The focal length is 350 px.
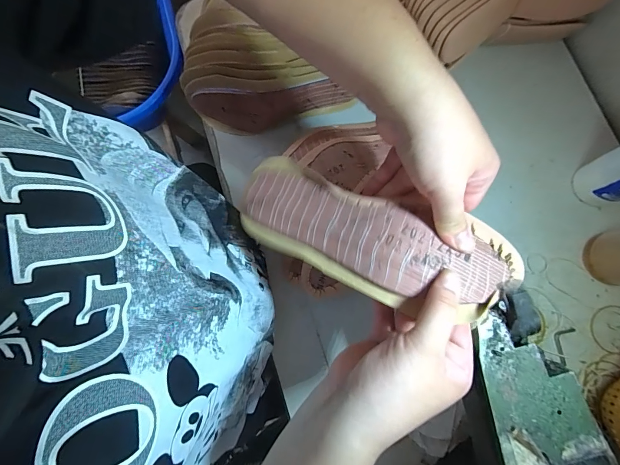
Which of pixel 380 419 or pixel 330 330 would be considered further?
pixel 330 330

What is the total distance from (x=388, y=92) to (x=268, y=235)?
15.9 centimetres

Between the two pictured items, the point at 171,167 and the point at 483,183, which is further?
the point at 171,167

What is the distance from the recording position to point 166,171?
271 millimetres

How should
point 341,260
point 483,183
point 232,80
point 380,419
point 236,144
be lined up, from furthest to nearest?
point 236,144, point 232,80, point 341,260, point 483,183, point 380,419

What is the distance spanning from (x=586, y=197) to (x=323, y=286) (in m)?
0.350

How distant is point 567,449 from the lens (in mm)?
233

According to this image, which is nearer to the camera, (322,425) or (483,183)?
(322,425)

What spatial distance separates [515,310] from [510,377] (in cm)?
4.8

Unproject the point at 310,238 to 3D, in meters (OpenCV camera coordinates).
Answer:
(0.000, 0.005, 0.290)

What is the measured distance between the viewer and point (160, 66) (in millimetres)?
584

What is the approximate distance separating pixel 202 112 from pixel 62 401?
1.326 feet

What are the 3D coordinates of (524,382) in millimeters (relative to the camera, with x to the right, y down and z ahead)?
(151, 106, 243)

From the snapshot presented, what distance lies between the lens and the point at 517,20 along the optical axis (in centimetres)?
43.1

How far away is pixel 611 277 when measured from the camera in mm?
412

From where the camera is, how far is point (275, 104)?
1.433 ft

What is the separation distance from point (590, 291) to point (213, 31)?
555mm

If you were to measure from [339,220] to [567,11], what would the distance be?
40.5 cm

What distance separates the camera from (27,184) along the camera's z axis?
0.162 meters

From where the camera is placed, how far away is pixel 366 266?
259 mm

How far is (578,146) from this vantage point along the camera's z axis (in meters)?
0.458

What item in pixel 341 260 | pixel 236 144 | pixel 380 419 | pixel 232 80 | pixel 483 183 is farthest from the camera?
pixel 236 144

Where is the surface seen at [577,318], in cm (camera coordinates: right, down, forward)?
(32.0, 10.3, 41.4)
